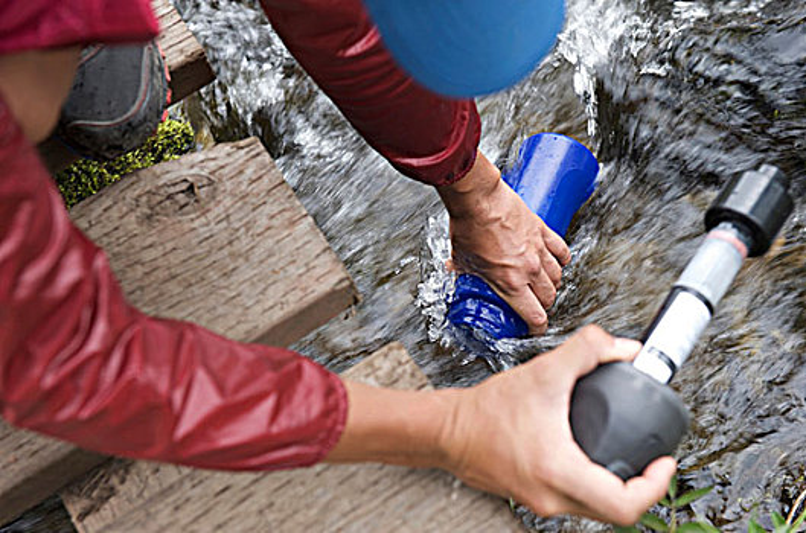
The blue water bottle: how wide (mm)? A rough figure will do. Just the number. 76
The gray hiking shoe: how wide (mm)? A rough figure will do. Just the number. 113
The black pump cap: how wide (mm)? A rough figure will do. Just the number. 45
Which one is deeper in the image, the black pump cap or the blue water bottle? blue water bottle
